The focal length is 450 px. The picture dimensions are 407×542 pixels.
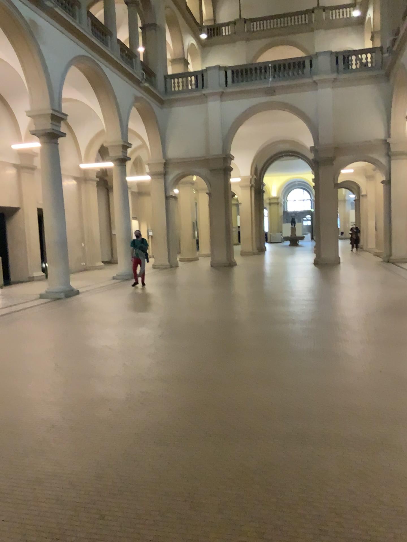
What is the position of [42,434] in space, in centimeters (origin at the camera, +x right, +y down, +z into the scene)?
(-125, 132, 353)

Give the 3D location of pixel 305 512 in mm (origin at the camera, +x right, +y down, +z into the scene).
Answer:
(554, 1336, 2438)

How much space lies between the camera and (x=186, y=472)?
9.45 feet

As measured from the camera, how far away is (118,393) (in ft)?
14.2

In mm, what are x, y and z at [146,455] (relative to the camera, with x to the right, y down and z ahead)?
(-389, 1314, 3119)

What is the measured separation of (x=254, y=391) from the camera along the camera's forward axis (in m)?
4.24

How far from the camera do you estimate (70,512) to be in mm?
2529

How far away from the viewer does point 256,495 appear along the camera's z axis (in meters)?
2.60

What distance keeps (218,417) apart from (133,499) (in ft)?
3.97

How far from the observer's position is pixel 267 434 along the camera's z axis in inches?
132

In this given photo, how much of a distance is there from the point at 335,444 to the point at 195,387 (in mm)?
1607

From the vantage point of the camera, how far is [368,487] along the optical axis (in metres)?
2.64

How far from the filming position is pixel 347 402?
12.8 feet

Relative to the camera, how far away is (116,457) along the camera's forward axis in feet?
10.2
